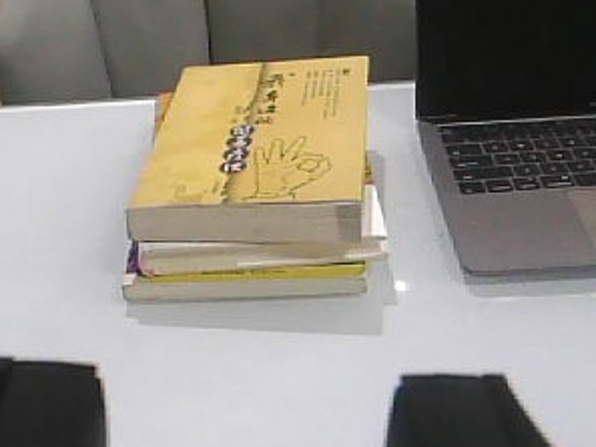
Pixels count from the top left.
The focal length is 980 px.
farther from lens, point x=277, y=213 or point x=516, y=205: Point x=516, y=205.
point x=49, y=419 z-depth: 10.1 centimeters.
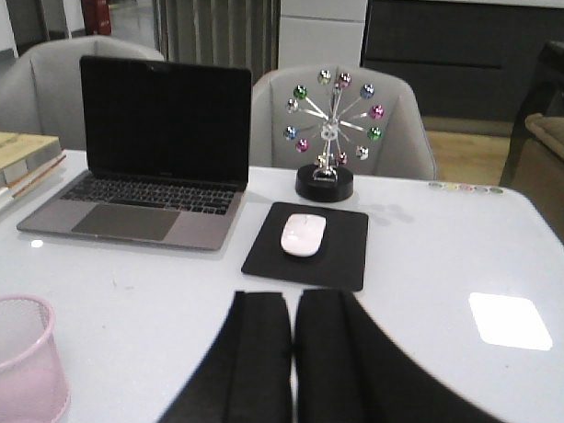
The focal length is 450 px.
farther from lens, point x=552, y=123 or point x=445, y=239: Point x=552, y=123.
point x=484, y=372 z-depth: 48.4 centimeters.
